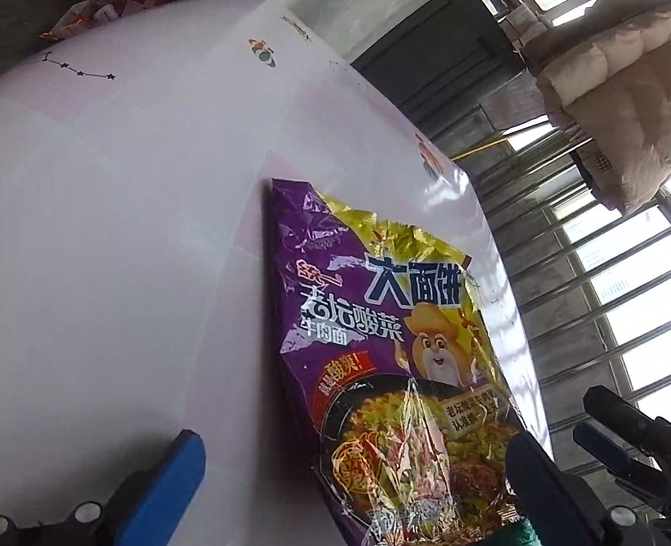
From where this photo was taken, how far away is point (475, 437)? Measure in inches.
Roughly 7.1 inches from the viewpoint.
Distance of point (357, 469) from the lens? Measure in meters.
Close to 0.121 meters.
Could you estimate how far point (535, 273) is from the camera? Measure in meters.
The depth is 1.195 meters.
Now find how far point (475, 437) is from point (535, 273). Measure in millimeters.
Estimated: 1201 millimeters.
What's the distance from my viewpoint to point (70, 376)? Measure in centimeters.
Approximately 8.7 centimeters.
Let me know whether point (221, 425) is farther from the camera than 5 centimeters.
Yep
